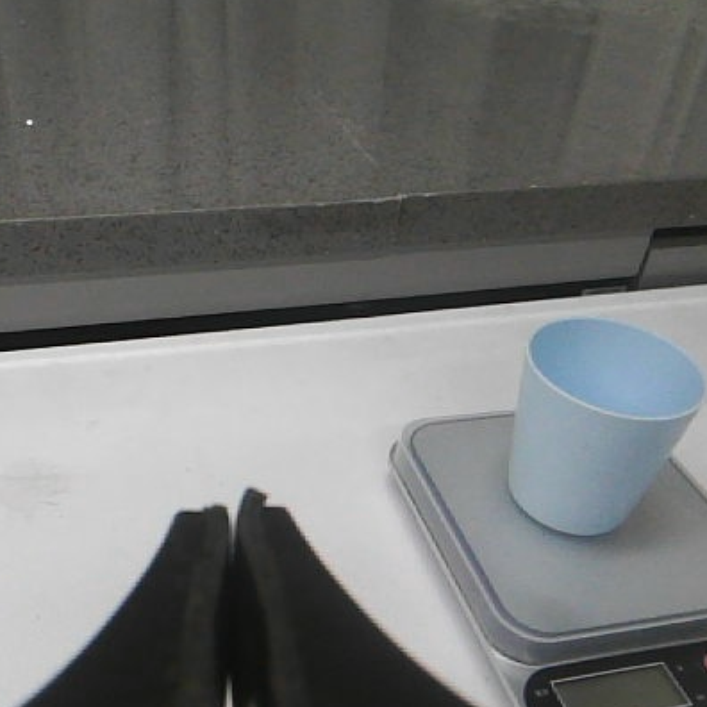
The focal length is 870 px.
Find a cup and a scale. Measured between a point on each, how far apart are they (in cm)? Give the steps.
Cup: at (611, 393), depth ~ 41.5 cm
Scale: at (640, 643), depth ~ 38.7 cm
Gap across the image ~ 10.8 cm
Depth gap = 41.5 - 38.7 = 2.8 cm
Total distance = sqrt(gap across the image**2 + depth gap**2) = sqrt(10.8**2 + 2.8**2) = 11.2 cm
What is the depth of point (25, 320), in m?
0.587
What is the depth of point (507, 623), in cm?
38.0
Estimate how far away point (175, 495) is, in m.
0.483
